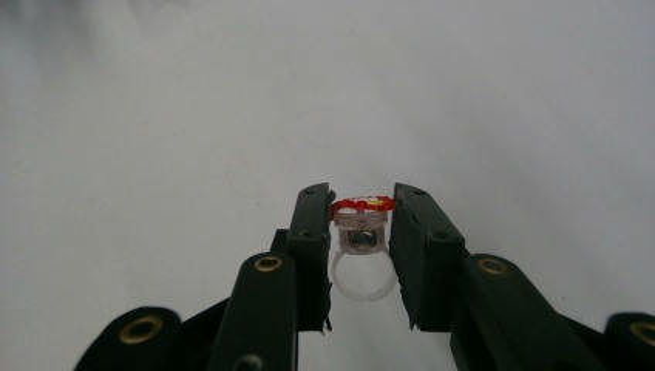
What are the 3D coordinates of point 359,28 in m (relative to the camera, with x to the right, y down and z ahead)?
(0.020, -0.097, 0.207)

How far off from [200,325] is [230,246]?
4.55 inches

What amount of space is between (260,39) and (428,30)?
0.346 ft

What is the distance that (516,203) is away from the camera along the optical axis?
0.157 metres

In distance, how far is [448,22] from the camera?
0.648 feet

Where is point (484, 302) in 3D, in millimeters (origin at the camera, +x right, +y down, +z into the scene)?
(27, 20, 57)

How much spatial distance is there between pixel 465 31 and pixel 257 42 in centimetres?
12.8

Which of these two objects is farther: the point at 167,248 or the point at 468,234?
the point at 167,248

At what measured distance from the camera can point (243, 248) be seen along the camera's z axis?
0.173 m

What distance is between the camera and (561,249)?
14.8 centimetres

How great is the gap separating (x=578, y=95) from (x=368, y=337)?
0.159 m

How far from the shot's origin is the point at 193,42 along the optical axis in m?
0.227

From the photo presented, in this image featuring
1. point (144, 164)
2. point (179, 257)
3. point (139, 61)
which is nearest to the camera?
point (179, 257)

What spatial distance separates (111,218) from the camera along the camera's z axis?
19.2cm

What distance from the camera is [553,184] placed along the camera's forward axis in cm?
15.7

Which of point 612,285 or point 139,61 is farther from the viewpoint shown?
point 139,61

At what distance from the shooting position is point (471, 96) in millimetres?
179
